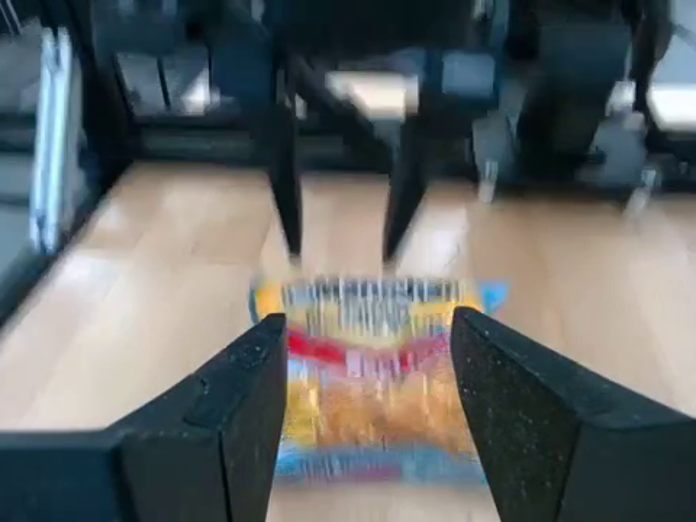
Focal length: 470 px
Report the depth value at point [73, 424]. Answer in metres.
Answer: Roughly 0.227m.
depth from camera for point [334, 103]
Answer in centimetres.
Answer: Roughly 34.6cm.
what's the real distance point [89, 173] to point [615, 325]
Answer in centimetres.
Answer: Roughly 39.4cm.
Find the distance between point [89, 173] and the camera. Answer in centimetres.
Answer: Roughly 37.5cm.
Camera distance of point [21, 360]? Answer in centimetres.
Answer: Roughly 25.4cm.
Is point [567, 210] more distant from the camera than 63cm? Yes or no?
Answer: No.
